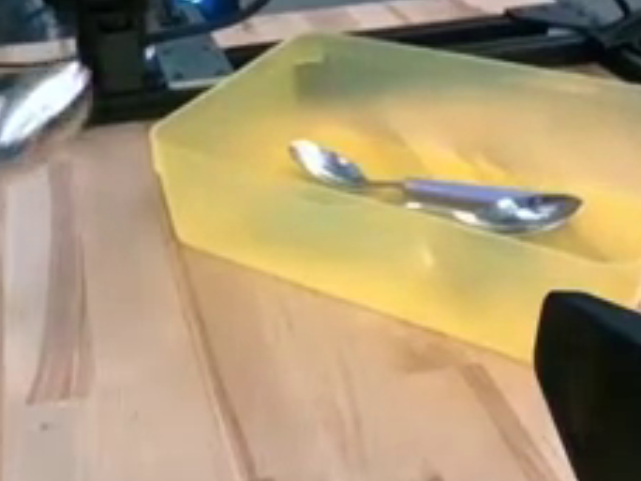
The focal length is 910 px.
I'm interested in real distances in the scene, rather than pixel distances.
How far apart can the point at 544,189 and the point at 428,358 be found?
0.176 m

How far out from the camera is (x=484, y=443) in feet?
1.318

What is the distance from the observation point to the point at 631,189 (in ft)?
1.790

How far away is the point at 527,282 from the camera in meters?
0.419

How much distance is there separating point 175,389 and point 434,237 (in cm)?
13.5

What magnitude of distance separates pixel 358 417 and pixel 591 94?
0.249m

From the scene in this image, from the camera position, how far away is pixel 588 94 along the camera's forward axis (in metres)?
0.548

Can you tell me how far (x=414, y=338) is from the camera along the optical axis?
0.457 meters

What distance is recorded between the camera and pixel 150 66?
0.670 m

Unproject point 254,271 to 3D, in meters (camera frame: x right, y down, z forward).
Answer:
(-0.037, 0.016, 0.499)

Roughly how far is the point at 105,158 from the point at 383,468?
0.315 metres

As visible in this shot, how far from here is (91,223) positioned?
53.8cm

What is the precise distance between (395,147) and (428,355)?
0.205 meters

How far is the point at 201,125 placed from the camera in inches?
20.64

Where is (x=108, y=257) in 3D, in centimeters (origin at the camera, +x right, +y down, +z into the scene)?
(-12.0, 1.0, 51.0)

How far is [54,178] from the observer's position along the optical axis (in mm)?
584

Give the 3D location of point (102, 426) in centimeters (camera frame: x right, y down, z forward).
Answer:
(-9.6, 8.2, 39.9)

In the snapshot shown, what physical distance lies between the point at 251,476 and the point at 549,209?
0.758ft
